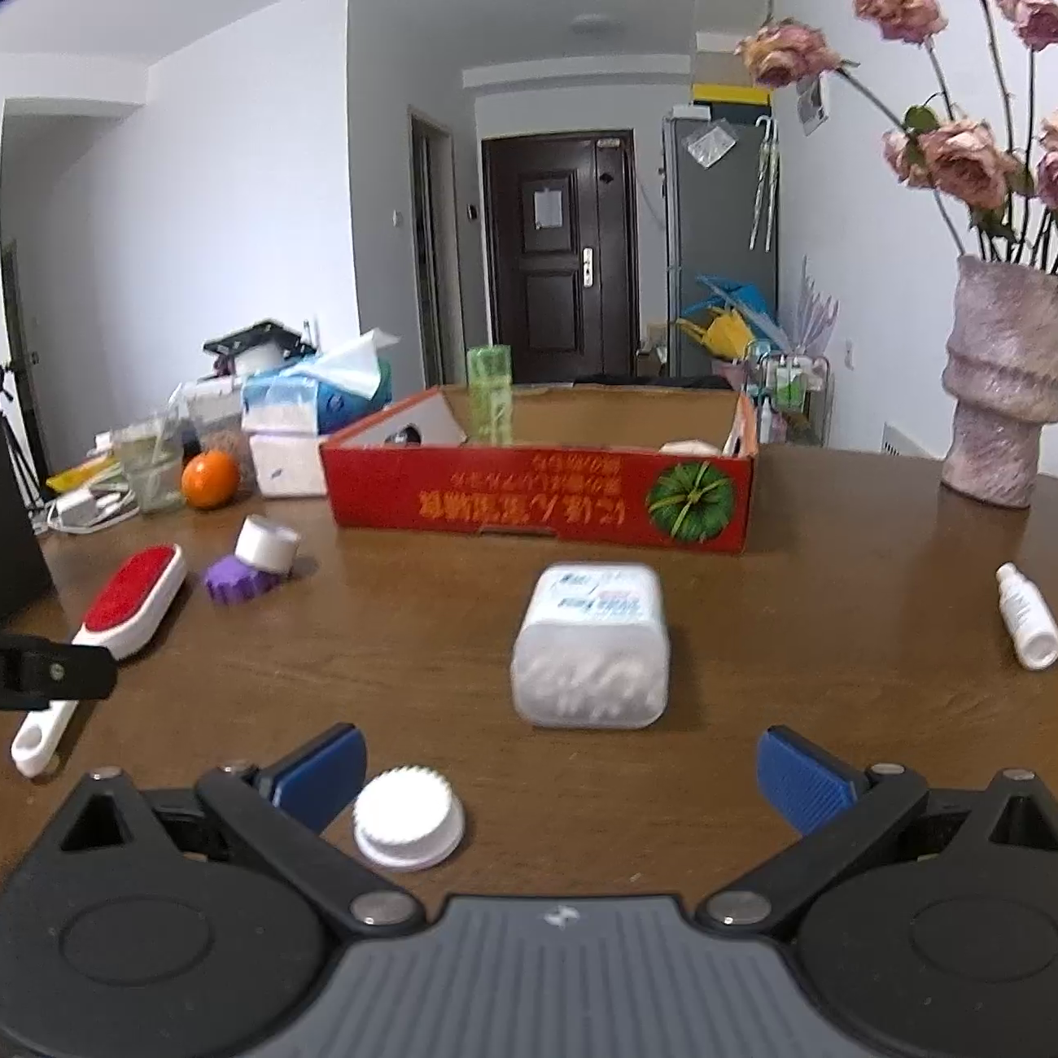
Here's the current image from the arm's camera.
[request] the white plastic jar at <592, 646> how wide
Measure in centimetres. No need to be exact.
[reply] 7 cm.
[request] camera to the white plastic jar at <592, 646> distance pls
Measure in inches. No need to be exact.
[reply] 10 in.
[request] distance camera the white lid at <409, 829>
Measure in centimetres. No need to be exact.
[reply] 19 cm.
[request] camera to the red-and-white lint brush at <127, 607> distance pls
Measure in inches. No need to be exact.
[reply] 12 in.
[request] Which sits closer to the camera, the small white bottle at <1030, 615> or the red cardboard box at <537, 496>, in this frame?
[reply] The small white bottle.
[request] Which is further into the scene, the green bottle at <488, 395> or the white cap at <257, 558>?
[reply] The green bottle.
